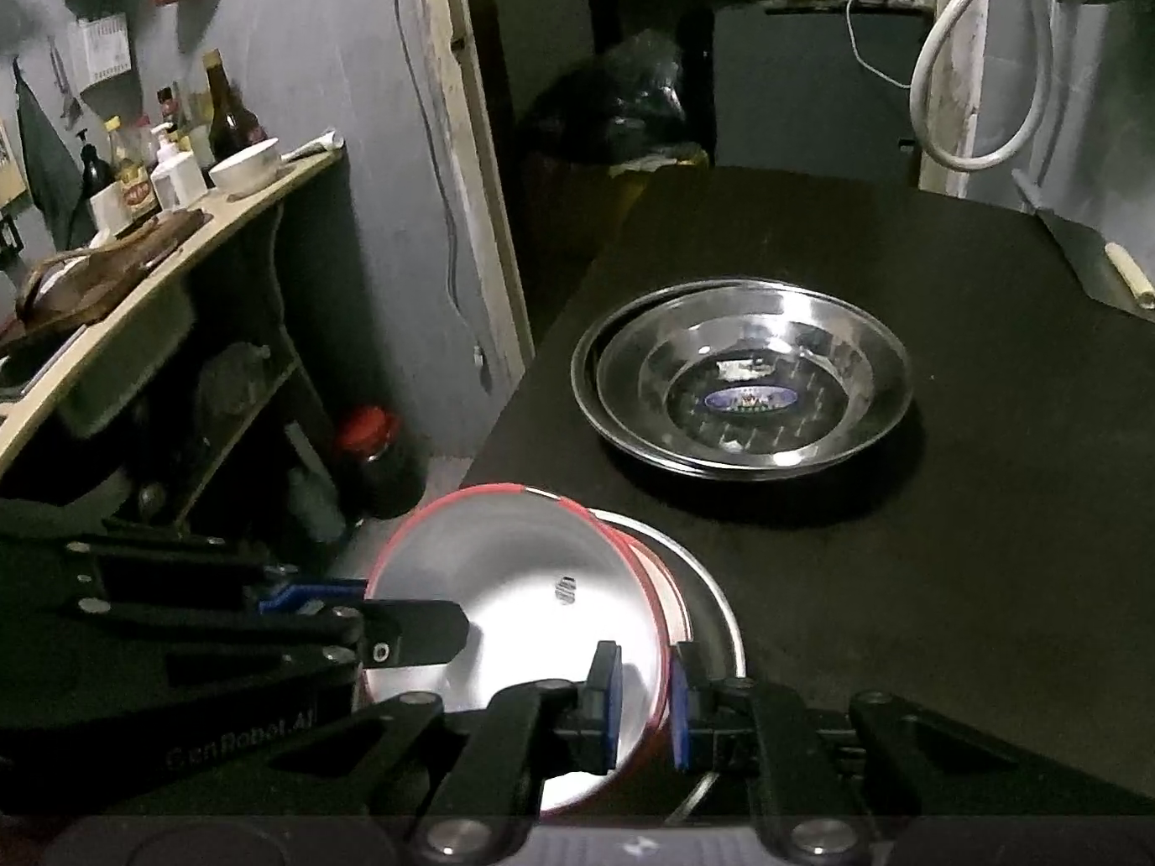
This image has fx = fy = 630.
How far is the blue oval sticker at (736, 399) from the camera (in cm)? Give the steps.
Actual size: about 4.9 cm
Opposite edges: (702, 402), (796, 396)
Apparent size = sqrt((796 - 702)^2 + (402 - 396)^2) = 94 px
Depth = focal length * actual size / apparent size = 630 * 4.9 / 94 = 32.8 cm
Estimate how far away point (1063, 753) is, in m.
0.190
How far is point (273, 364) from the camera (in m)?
1.042
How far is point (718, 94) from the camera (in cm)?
100.6
